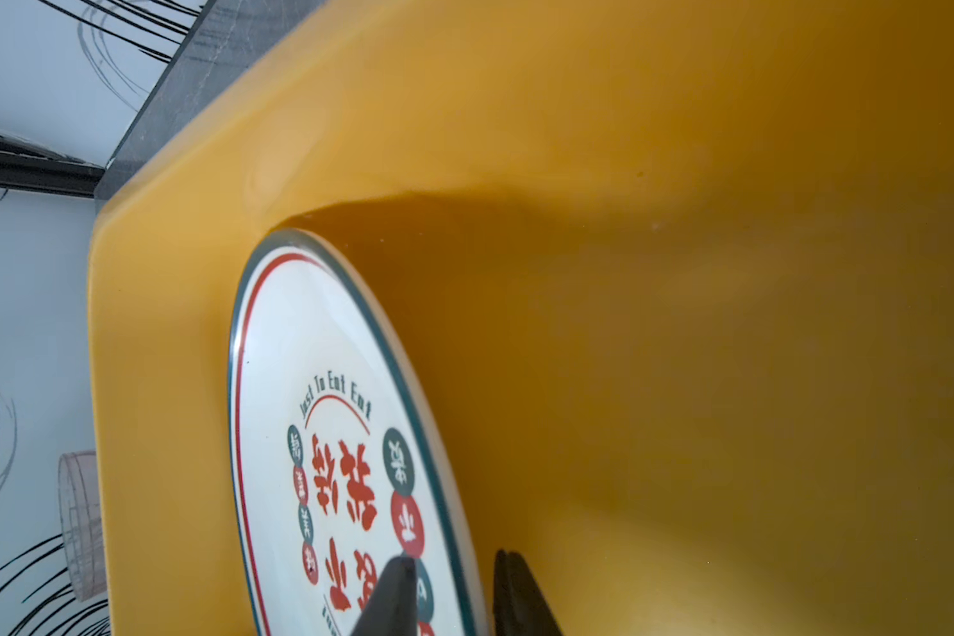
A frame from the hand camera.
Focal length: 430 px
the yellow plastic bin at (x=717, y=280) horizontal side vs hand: right
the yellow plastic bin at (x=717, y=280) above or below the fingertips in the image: above
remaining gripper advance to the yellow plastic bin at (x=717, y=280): 2.0 centimetres
